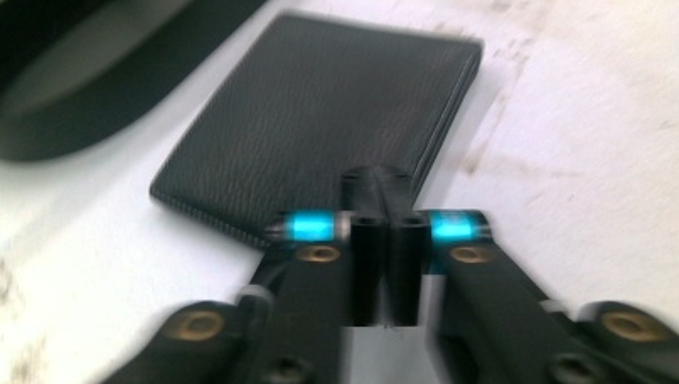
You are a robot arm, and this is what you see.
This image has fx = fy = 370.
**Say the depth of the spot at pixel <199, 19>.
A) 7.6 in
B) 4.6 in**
A

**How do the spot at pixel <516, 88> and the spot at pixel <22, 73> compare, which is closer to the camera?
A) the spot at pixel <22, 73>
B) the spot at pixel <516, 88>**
B

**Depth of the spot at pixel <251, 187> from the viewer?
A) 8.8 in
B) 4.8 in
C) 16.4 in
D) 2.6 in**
B

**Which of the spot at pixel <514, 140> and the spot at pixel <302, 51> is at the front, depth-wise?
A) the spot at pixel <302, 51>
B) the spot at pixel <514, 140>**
B

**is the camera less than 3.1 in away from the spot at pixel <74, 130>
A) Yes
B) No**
B

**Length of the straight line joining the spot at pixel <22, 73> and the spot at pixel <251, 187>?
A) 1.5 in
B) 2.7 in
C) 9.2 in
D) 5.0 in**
C

